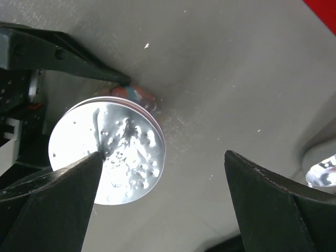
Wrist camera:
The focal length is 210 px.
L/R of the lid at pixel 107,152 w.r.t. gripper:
Left
